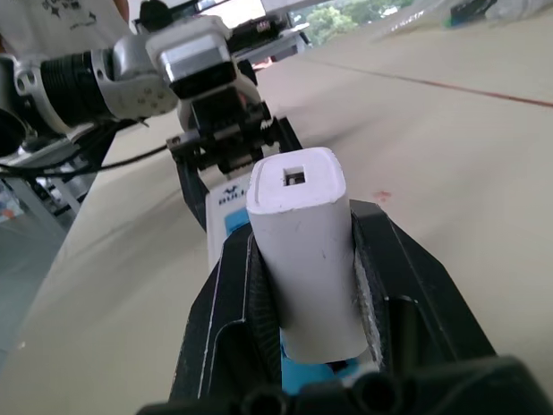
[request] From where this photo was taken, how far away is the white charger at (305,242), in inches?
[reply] 2.9
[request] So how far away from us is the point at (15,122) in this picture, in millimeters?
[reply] 281
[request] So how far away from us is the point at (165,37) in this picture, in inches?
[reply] 7.6
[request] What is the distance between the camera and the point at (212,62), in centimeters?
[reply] 19.1
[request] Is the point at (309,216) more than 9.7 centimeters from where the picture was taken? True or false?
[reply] False
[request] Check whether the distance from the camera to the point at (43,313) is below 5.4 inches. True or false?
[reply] False
